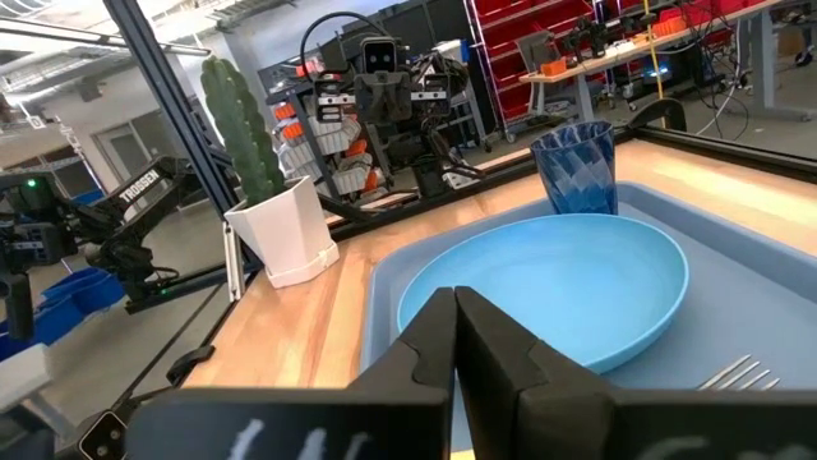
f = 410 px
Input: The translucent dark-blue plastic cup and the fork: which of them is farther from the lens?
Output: It would be the translucent dark-blue plastic cup.
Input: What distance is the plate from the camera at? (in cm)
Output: About 39 cm from the camera.
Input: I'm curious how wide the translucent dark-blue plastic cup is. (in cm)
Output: I'd estimate 8 cm.
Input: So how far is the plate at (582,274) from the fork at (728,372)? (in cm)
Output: Roughly 15 cm.
